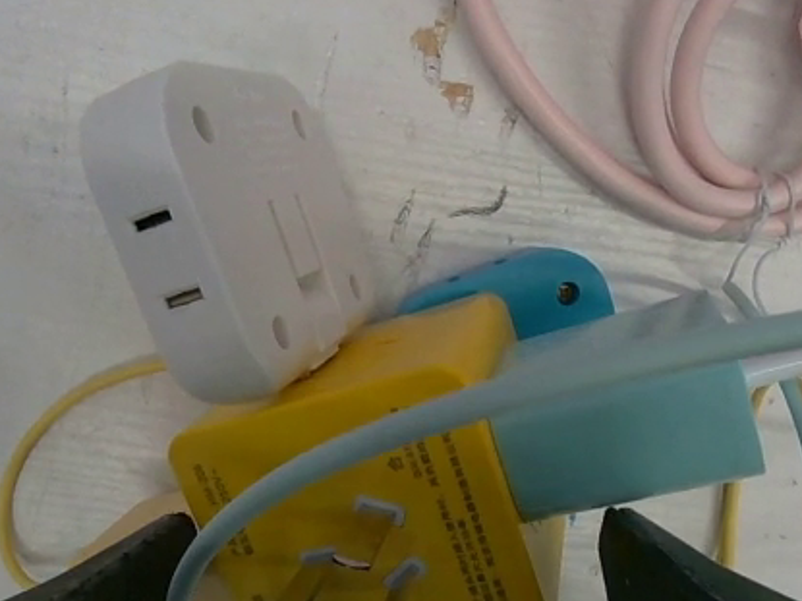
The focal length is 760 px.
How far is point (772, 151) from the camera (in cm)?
20.1
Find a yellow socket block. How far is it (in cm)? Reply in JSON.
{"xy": [387, 574], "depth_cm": 13.8}
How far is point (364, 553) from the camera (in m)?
0.137
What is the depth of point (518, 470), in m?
0.134
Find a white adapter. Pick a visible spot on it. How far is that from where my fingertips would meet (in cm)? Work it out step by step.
Where the fingertips would meet: pixel (399, 521), depth: about 14.8 cm
White adapter: pixel (211, 167), depth: about 12.1 cm
Forward = object depth - fingertip depth = 12.1 - 14.8 = -2.7 cm
Right of the fingertips: about -2.9 cm
Down from the fingertips: about -6.2 cm
Distance = sqrt(forward^2 + right^2 + down^2) = sqrt((-2.7)^2 + (-2.9)^2 + (-6.2)^2) = 7.4 cm
